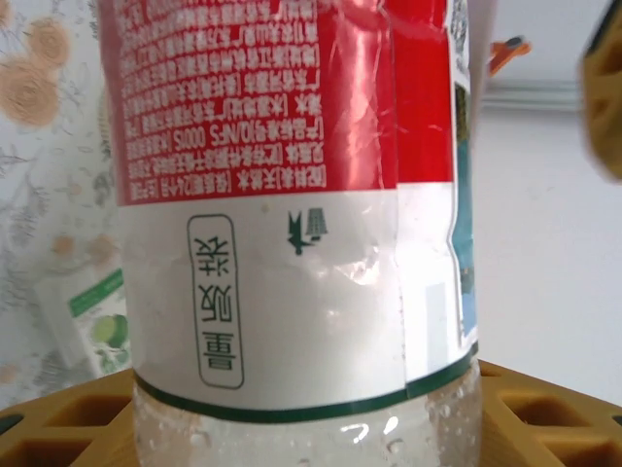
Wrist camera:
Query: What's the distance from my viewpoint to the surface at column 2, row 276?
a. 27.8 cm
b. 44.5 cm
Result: a
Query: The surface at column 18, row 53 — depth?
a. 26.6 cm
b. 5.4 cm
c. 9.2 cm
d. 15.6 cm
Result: a
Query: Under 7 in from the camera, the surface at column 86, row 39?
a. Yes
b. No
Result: b
